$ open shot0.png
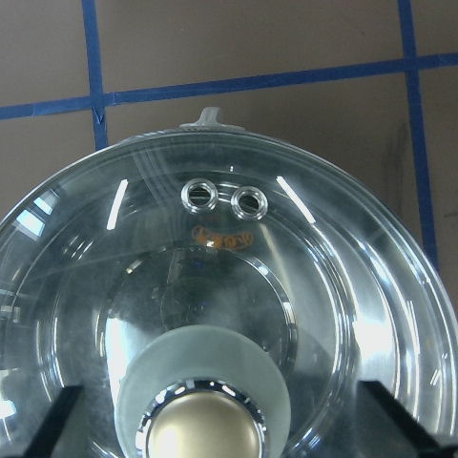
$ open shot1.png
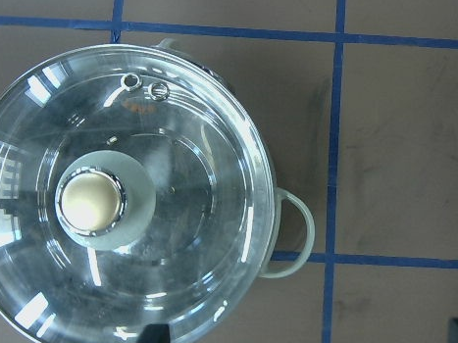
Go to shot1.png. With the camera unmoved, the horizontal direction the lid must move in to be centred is right.
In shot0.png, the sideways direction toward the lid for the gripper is right.
